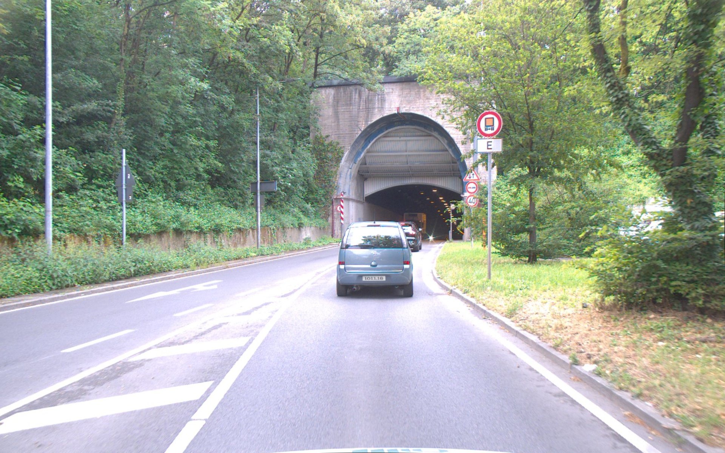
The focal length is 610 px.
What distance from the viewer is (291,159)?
42.8 metres

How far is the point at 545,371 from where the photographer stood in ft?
21.5

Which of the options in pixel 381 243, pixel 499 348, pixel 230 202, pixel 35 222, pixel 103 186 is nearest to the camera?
pixel 499 348

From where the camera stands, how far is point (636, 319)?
26.1 ft

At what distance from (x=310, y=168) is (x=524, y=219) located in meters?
27.5

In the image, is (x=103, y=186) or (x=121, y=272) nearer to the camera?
(x=121, y=272)

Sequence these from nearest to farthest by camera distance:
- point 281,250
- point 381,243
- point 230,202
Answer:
point 381,243 → point 281,250 → point 230,202

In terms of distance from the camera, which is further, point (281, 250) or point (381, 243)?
point (281, 250)

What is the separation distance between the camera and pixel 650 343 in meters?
6.79

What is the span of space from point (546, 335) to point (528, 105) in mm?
11490

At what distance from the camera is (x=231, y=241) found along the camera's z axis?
2834 cm

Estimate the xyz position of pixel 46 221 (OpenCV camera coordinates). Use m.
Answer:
(-8.11, -0.05, 15.35)

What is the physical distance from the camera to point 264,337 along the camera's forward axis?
333 inches

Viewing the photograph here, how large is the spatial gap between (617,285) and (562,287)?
12.9ft

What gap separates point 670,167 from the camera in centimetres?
803

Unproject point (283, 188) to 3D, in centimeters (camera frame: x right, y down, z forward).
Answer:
(-506, -195, 3611)

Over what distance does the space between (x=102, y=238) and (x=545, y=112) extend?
13867 millimetres

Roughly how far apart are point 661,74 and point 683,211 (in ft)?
5.88

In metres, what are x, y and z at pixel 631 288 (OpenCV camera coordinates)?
(3.61, 0.86, 8.36)

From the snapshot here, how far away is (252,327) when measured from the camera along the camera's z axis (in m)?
9.40

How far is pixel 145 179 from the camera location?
939 inches

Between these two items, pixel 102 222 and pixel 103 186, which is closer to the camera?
pixel 102 222

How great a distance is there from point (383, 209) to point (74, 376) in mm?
67871
